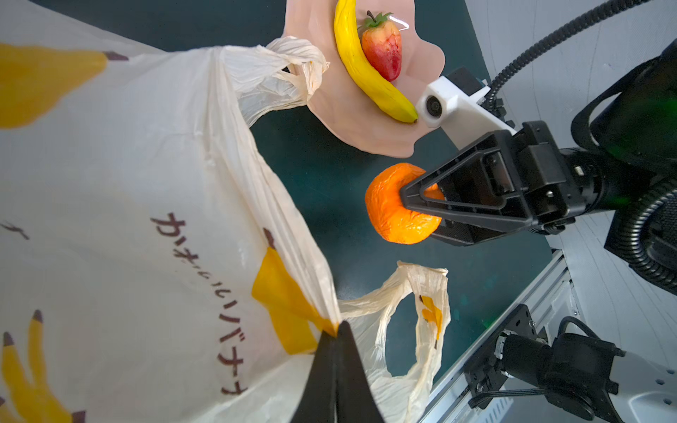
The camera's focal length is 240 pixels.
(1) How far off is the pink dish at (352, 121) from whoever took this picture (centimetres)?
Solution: Close to 32.9 cm.
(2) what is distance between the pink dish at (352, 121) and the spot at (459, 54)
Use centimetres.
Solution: Close to 33.6 cm.
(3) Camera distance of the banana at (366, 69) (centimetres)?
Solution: Maybe 32.9 cm.
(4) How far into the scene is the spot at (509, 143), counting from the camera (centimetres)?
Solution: I'd estimate 16.6 cm.
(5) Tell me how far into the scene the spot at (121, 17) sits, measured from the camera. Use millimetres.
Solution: I'd say 236 mm.
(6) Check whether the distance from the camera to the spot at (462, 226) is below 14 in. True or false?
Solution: True
